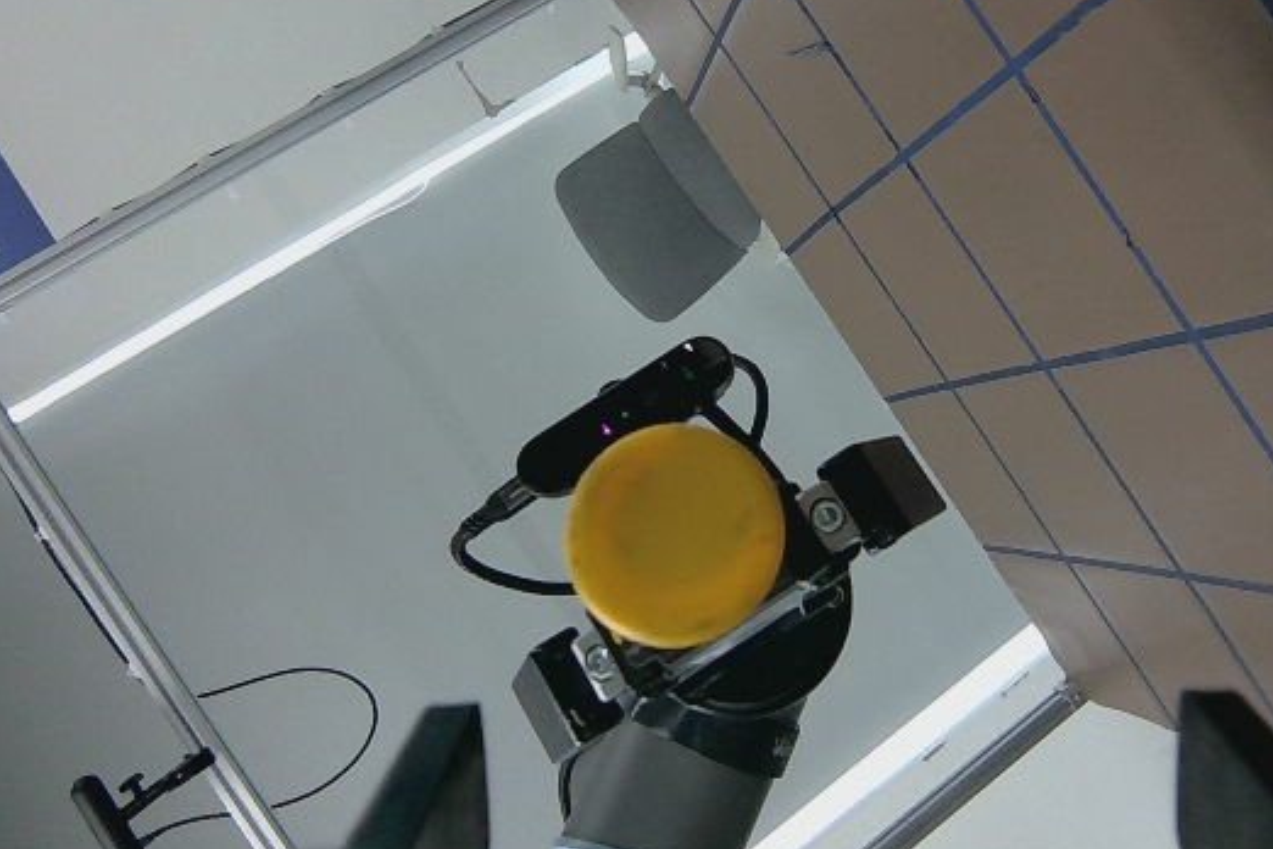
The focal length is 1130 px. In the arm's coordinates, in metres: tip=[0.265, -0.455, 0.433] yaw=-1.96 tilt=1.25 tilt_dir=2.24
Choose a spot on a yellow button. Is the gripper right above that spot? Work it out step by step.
Yellow button: pixel (674, 515)
Spot straight below the gripper: right of the picture
Gap right in the picture ≈ -0.054 m
Gap up in the picture ≈ -0.052 m
Picture right, in the arm's axes = (cos(yaw), sin(yaw)) = (cos(-1.96), sin(-1.96)) = (-0.379, -0.925)
Picture up, in the arm's axes = (-sin(yaw), cos(yaw)) = (0.925, -0.379)
Move = gap right × picture right + gap up × picture up = -0.054 × (-0.379, -0.925) + (-0.052) × (0.925, -0.379) = (-0.028, 0.070) m
New position = tip + move = (0.265, -0.455) + (-0.028, 0.070) = (0.237, -0.385) m
Distance to move = √((-0.028)² + 0.070²) = 0.075 m
Lined up (within 0.02 m)? 0.075 ≥ 0.02, so no
